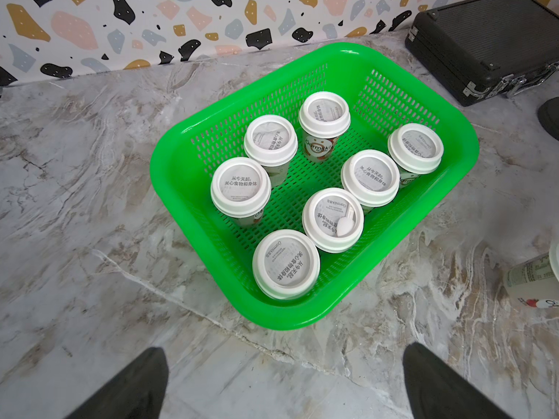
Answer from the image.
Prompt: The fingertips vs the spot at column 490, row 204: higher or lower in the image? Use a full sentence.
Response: The fingertips are lower in the image.

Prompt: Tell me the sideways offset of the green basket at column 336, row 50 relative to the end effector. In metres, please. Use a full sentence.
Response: The side-to-side move that centers the gripper on the green basket is 0.082 m right.

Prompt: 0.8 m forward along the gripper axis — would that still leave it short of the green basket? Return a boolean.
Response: false

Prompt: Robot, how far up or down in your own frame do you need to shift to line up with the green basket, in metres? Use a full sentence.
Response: The up/down move of the end effector in its own frame that lines it up with the green basket is 0.133 m up.

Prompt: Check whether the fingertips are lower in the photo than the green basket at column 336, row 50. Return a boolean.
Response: True.

